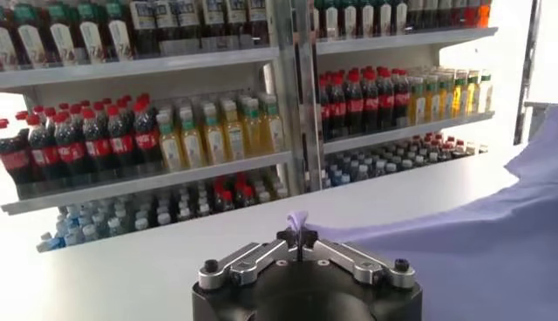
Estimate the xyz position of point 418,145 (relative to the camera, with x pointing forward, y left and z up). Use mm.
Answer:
(1402, -671, 88)

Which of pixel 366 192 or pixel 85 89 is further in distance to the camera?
pixel 85 89

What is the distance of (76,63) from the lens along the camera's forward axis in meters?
0.834

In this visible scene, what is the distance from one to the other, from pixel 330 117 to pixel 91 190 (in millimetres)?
842

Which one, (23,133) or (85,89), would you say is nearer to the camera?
(23,133)

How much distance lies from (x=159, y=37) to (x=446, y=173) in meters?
0.881

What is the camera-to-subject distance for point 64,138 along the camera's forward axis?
839mm

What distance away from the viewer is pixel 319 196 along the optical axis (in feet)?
1.666

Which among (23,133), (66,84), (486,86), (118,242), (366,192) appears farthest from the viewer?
(486,86)

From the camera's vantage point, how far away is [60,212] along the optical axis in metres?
1.143

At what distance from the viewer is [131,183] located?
0.909 meters

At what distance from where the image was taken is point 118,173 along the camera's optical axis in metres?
0.921

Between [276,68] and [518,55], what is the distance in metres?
1.047

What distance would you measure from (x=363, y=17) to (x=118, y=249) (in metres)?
1.071

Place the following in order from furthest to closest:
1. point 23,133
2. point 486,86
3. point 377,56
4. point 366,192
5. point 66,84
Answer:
point 377,56 > point 486,86 > point 66,84 > point 23,133 > point 366,192

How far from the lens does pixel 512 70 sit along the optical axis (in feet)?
4.123

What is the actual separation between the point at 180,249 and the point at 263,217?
132mm

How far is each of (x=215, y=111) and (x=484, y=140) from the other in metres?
1.287

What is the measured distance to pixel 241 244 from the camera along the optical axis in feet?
1.296

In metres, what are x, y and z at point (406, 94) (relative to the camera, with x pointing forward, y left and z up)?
(1.148, -0.504, 0.275)

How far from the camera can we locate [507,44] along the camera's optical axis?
122.6 centimetres

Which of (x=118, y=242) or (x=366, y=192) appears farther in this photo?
(x=366, y=192)

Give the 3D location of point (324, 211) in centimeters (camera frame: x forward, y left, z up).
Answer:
(45.7, -6.9, -7.7)
